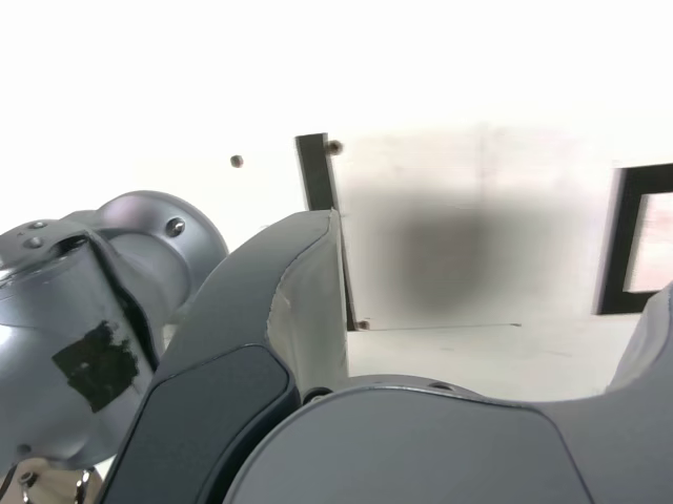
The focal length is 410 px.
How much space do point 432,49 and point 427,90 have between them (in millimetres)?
21

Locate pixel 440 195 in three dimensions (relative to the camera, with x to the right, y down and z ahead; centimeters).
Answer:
(6.7, -3.6, 25.9)

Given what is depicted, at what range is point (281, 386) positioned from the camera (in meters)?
0.068

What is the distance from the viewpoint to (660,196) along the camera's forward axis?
244mm

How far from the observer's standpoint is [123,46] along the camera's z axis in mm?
239

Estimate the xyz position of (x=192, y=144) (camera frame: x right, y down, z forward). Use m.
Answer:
(-0.090, -0.069, 0.261)

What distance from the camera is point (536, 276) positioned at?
27.7 centimetres

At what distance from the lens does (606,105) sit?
0.740 ft

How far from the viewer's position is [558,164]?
0.795ft

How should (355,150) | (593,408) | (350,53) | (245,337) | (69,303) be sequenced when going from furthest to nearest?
(355,150)
(350,53)
(69,303)
(245,337)
(593,408)

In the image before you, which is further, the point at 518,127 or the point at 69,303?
the point at 518,127

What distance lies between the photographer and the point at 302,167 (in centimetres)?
26.0

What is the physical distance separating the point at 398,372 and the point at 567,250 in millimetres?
153

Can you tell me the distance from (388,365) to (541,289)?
4.98 inches

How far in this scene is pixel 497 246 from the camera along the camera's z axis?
270mm

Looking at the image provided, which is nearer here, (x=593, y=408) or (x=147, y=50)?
(x=593, y=408)

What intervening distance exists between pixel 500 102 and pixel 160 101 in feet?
0.663

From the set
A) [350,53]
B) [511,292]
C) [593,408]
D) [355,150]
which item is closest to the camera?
[593,408]

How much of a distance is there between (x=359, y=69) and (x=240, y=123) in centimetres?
7.8

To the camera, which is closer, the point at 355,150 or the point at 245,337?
the point at 245,337

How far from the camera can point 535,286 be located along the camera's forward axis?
28.0 cm

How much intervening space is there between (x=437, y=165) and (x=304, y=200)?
87 mm

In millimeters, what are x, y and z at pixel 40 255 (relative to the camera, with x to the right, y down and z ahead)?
(-130, 1, 180)
